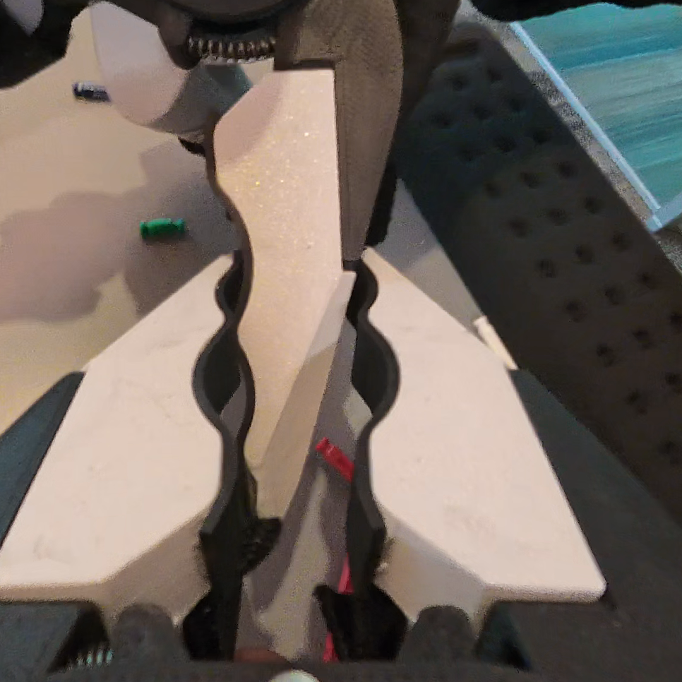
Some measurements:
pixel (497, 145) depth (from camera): 11 in
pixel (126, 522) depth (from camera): 3 in
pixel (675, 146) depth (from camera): 80 in
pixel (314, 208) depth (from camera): 4 in
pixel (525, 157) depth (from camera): 11 in
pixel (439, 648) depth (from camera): 2 in
